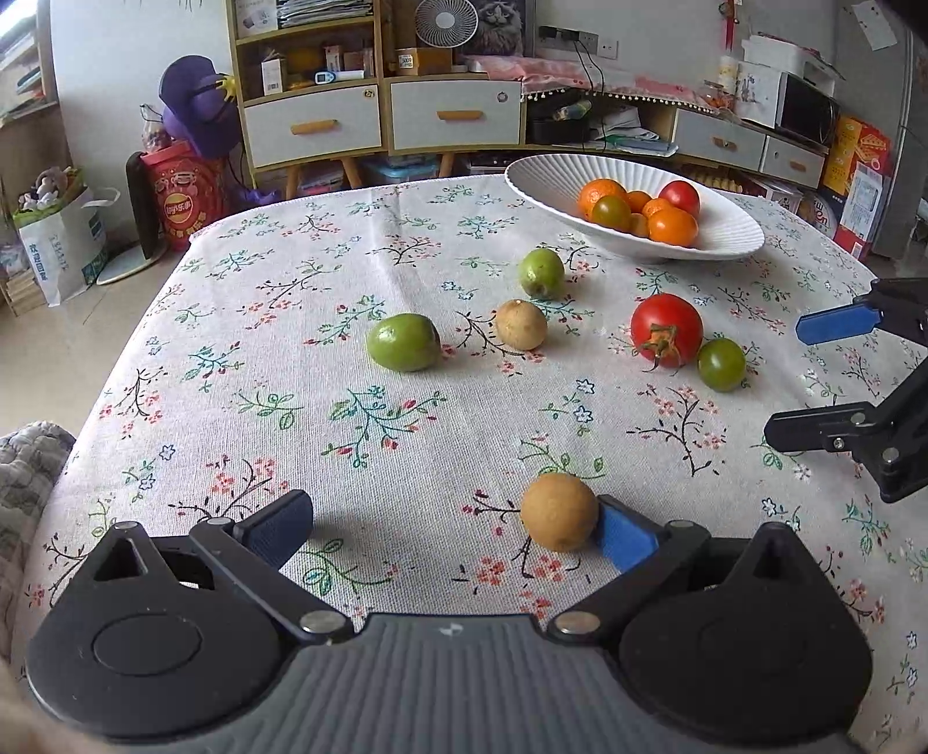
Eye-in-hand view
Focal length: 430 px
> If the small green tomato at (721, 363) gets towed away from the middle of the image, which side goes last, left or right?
Left
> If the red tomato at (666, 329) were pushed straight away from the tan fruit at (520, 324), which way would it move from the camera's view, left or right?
Right
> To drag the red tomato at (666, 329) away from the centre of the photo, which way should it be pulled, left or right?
Right
